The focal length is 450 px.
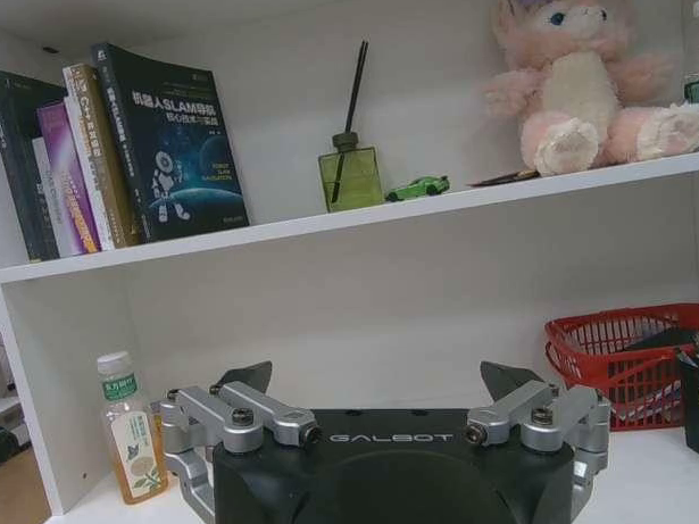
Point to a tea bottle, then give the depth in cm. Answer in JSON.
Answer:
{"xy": [127, 426], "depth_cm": 59.7}

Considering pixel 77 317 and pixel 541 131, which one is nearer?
pixel 541 131

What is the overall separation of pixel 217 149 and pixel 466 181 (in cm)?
39.5

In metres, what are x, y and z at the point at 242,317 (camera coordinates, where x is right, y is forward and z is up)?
(-0.190, 0.797, -0.099)

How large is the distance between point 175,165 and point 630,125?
1.945 feet

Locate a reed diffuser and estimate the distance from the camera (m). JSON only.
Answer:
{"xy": [350, 176], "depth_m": 0.703}

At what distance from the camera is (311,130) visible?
733mm

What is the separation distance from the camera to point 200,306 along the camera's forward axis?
80.3 centimetres

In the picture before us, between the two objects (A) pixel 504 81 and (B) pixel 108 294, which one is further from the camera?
(B) pixel 108 294

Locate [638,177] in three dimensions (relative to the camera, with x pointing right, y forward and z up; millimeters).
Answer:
(270, 414, 79)

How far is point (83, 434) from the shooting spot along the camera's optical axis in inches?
26.20

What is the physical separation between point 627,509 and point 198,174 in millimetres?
678

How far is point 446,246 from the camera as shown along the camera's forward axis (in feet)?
2.414

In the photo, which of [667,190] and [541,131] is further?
[667,190]

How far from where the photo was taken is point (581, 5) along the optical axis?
574 millimetres

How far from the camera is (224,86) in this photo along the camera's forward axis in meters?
0.737

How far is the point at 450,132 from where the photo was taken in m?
0.709

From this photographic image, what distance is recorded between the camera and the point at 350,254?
75.7 cm

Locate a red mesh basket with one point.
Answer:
(631,358)

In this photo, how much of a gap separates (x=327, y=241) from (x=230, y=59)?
13.20 inches
